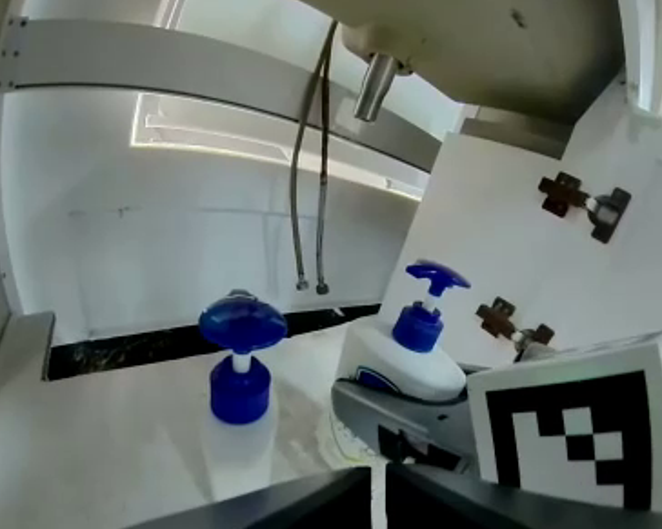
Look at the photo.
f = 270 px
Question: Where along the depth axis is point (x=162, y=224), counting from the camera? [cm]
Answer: Point (x=162, y=224) sits about 45.0cm away.

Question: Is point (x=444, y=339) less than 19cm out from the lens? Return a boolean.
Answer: False

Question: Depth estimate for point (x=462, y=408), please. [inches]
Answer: Somewhere near 4.5in.

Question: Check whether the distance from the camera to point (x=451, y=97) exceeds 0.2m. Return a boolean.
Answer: True

